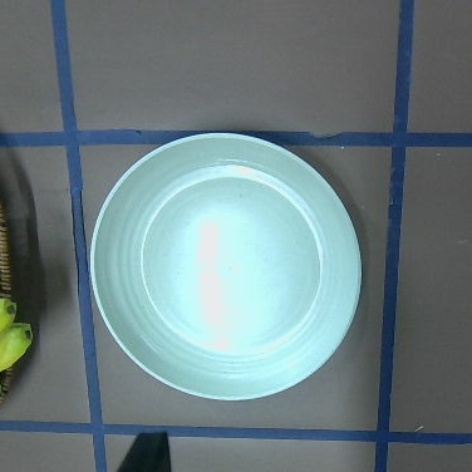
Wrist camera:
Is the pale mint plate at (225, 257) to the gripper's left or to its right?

left

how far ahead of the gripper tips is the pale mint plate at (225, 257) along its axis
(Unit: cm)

28.8 cm

